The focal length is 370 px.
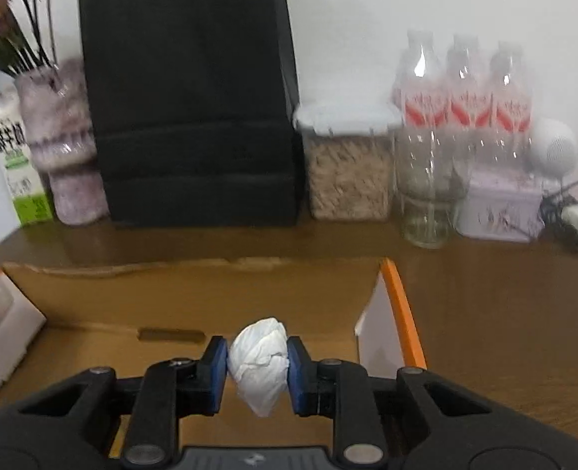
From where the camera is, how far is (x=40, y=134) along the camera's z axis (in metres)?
0.412

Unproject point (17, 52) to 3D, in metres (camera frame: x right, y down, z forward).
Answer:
(-0.361, -0.259, 0.361)

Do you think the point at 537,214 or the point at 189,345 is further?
the point at 537,214

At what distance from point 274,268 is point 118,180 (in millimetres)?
311

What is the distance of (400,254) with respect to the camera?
0.377 metres

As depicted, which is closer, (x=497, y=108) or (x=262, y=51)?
(x=262, y=51)

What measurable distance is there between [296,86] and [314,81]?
0.047 m

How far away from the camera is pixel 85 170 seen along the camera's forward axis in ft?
1.545

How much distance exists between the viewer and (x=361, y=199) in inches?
16.95

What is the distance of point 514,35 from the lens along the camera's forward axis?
15.32 inches

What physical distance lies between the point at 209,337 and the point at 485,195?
32.7cm

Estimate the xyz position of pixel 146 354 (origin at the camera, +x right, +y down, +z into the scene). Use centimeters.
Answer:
(-11.3, 9.5, 26.9)

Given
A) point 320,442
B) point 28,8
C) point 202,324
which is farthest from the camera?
point 28,8

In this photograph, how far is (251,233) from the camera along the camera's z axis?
0.440 meters

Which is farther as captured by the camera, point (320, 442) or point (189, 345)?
point (189, 345)

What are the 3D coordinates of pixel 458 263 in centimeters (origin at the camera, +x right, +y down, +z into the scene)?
(17.5, 2.7, 35.5)

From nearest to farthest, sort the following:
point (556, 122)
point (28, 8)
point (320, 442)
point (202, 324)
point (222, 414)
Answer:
point (320, 442) → point (222, 414) → point (202, 324) → point (28, 8) → point (556, 122)

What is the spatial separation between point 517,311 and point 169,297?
29.9 centimetres

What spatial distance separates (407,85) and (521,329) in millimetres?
303

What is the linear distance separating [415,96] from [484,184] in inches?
5.20

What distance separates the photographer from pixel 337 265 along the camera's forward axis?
0.246 meters

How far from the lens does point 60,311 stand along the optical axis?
28.7cm

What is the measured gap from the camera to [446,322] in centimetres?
28.5
